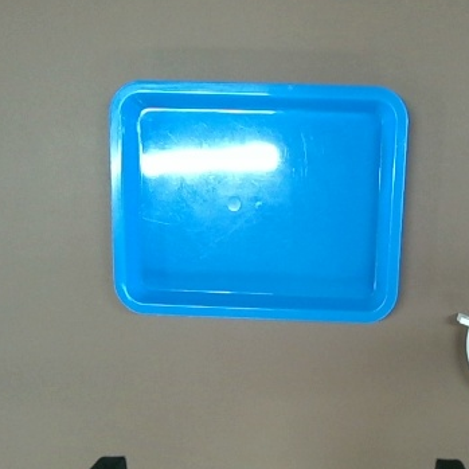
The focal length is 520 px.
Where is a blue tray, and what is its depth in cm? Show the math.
Location: (260, 192)
Opposite edges: (112, 197), (402, 205)
Apparent span = sqrt((402 - 112)^2 + (205 - 197)^2) = 290 px
True span: about 33.0 cm
Distance = focal length * true span / apparent span = 520 * 33.0 / 290 = 59.2 cm
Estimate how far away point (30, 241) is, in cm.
63.3
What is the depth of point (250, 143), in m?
0.606
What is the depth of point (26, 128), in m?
0.610
